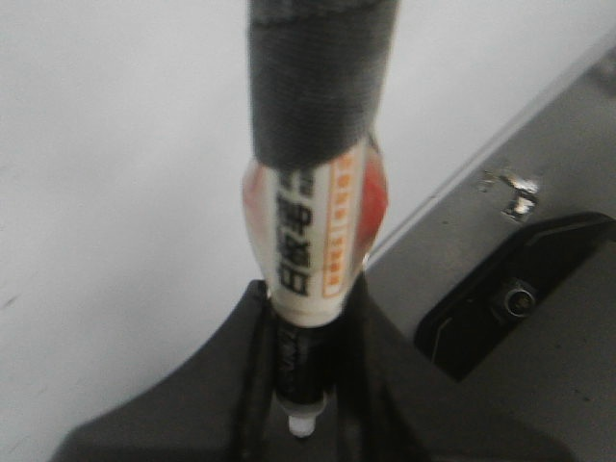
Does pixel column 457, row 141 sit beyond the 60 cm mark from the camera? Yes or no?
no
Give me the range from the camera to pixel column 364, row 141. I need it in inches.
approximately 3.0 in
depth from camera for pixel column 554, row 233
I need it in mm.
approximately 963 mm
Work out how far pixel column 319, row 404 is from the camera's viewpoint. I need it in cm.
approximately 11.9 cm
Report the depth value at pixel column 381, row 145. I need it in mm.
approximately 329 mm
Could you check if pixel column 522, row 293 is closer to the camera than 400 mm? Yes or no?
no
